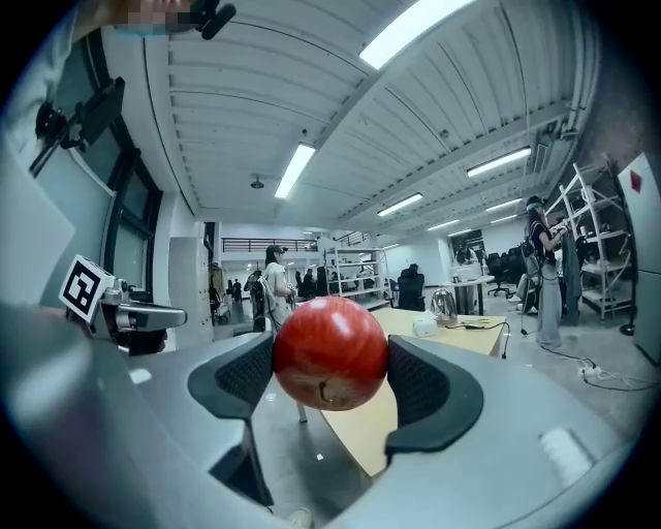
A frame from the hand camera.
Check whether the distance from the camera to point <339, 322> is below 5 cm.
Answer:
No
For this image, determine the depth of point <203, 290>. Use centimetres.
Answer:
Approx. 207.0 cm
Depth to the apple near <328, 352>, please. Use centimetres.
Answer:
Approx. 6.9 cm
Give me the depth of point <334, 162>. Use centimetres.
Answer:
Approx. 222.9 cm
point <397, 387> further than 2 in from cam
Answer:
Yes
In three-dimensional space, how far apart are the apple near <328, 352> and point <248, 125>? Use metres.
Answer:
Approx. 2.236 m
